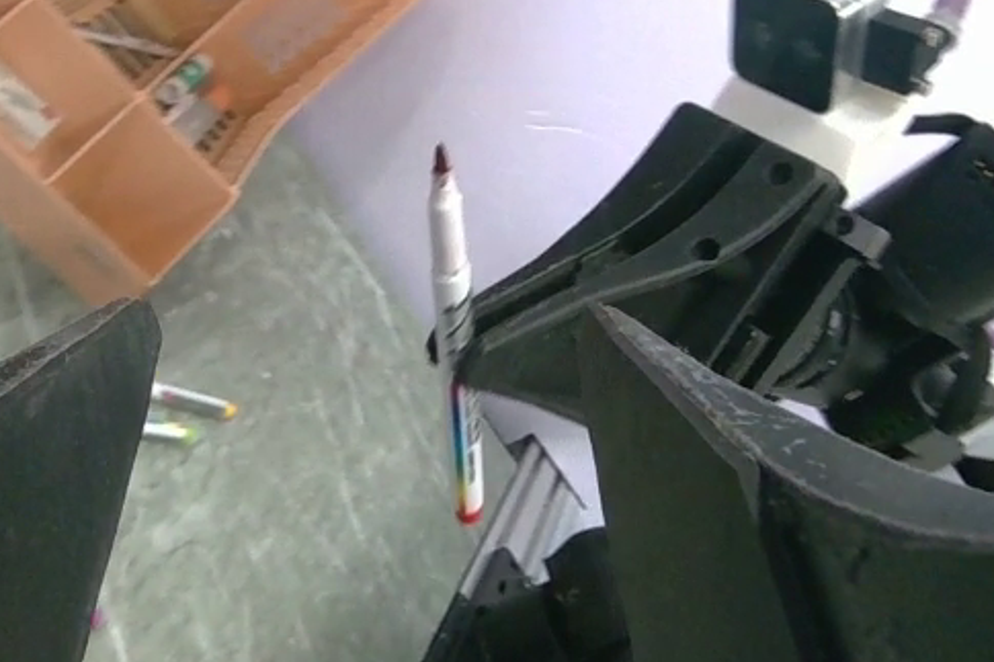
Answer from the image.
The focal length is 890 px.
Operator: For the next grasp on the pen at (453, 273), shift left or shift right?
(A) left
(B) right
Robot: B
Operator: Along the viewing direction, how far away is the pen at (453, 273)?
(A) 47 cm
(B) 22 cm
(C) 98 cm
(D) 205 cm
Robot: B
